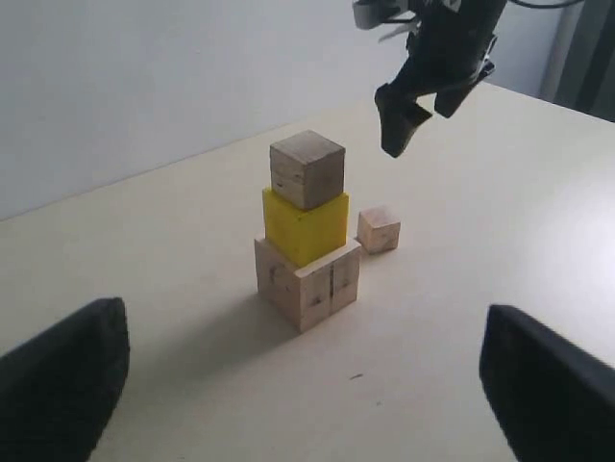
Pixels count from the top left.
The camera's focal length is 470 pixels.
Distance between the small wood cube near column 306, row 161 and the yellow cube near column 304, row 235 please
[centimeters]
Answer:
7.1 centimeters.
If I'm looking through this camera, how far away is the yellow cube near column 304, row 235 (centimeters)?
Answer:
43.2 centimeters.
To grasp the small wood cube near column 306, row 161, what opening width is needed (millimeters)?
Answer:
66 millimeters.
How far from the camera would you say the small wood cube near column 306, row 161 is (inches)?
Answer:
15.9 inches.
